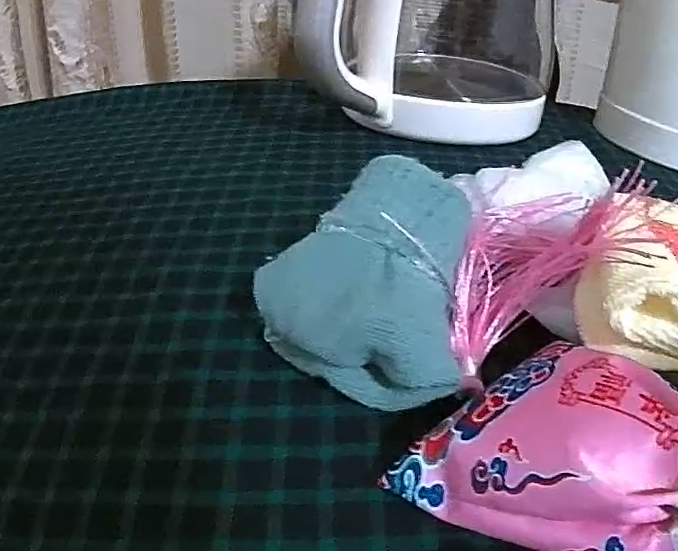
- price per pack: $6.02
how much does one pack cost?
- one pack costs $6.02.
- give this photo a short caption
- colorful bundles on a plaid tablecloth
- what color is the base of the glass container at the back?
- white
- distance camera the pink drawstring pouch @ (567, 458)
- 13.4 cm
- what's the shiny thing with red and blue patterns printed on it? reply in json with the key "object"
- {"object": "pouch"}
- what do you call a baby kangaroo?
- a joey
